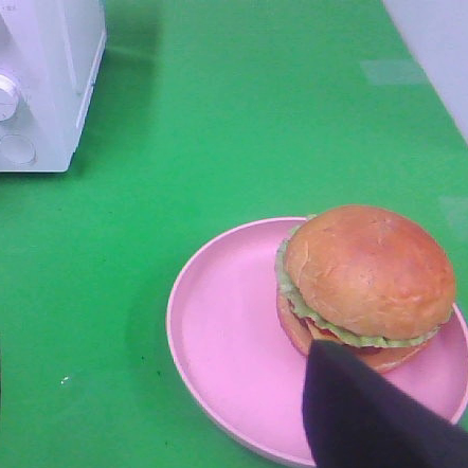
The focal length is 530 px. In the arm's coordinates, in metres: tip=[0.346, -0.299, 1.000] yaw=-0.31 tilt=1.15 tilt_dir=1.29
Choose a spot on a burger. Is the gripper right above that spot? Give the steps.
Burger: pixel (369, 273)
Spot straight below the gripper: below the picture
Error right in the picture ≈ 0.125 m
Error up in the picture ≈ 0.148 m
Picture right, in the arm's axes = (cos(yaw), sin(yaw)) = (cos(-0.31), sin(-0.31)) = (0.952, -0.305)
Picture up, in the arm's axes = (-sin(yaw), cos(yaw)) = (0.305, 0.952)
Move = error right × picture right + error up × picture up = 0.125 × (0.952, -0.305) + 0.148 × (0.305, 0.952) = (0.164, 0.103) m
Target = tip + move = (0.346, -0.299) + (0.164, 0.103) = (0.510, -0.196) m
Distance to move = √(0.164² + 0.103²) = 0.194 m
Lined up (within 0.02 m)? 0.194 ≥ 0.02, so no
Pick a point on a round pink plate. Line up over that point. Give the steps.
Round pink plate: pixel (226, 339)
Spot straight below the gripper: below the picture
Error right in the picture ≈ 0.046 m
Error up in the picture ≈ 0.165 m
Picture right, in the arm's axes = (cos(yaw), sin(yaw)) = (cos(-0.31), sin(-0.31)) = (0.952, -0.305)
Picture up, in the arm's axes = (-sin(yaw), cos(yaw)) = (0.305, 0.952)
Move = error right × picture right + error up × picture up = 0.046 × (0.952, -0.305) + 0.165 × (0.305, 0.952) = (0.094, 0.143) m
Target = tip + move = (0.346, -0.299) + (0.094, 0.143) = (0.440, -0.156) m
Distance to move = √(0.094² + 0.143²) = 0.171 m
Already lined up (within 0.02 m)? 0.171 ≥ 0.02, so no
